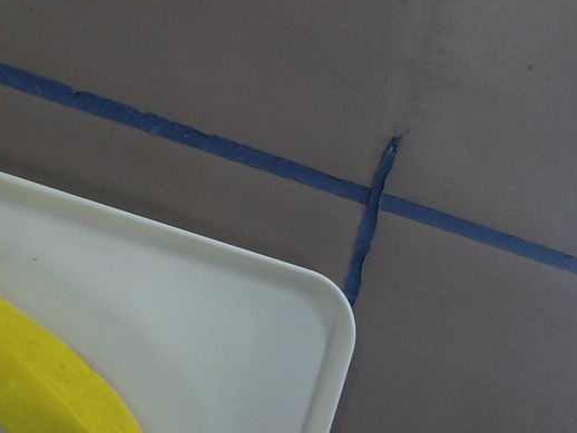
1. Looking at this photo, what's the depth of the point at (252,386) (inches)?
10.5 in
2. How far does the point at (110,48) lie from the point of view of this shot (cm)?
26.1 cm
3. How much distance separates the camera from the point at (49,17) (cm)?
25.5 cm
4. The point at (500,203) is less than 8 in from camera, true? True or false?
False
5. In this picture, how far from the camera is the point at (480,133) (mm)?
314 mm
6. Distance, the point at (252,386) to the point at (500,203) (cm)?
18.3 cm
